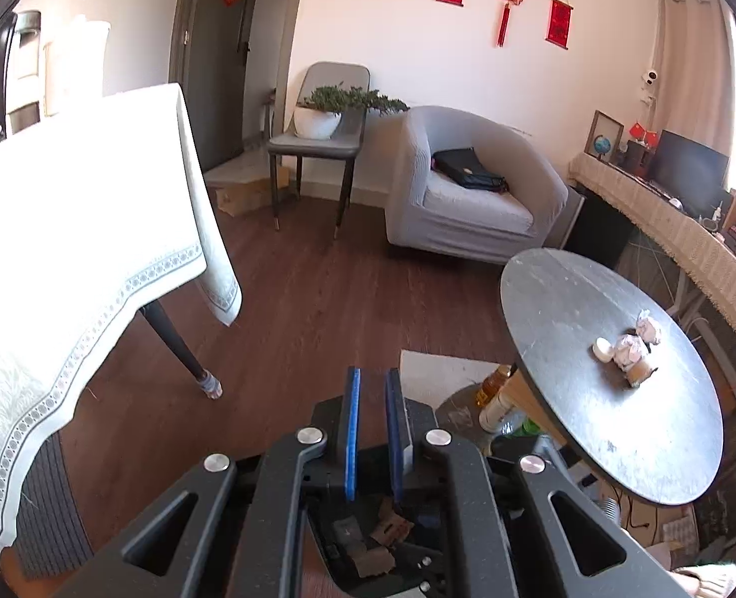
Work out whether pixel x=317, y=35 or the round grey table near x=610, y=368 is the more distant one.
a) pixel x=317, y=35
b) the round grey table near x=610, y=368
a

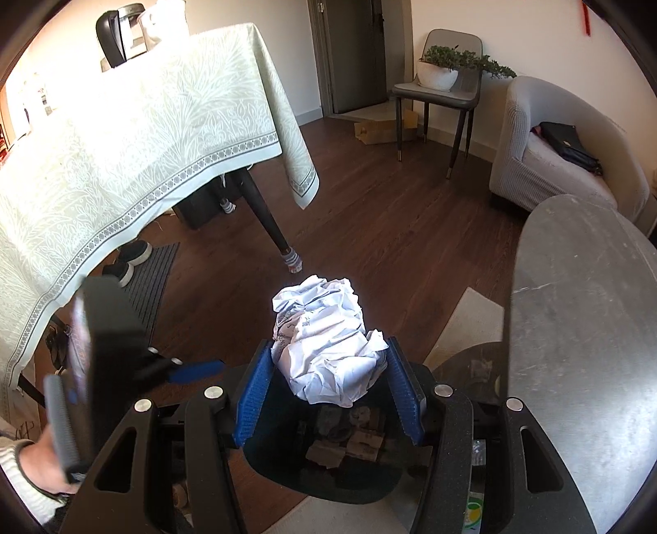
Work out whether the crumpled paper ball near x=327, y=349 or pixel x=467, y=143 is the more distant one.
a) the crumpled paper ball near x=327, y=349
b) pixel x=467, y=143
b

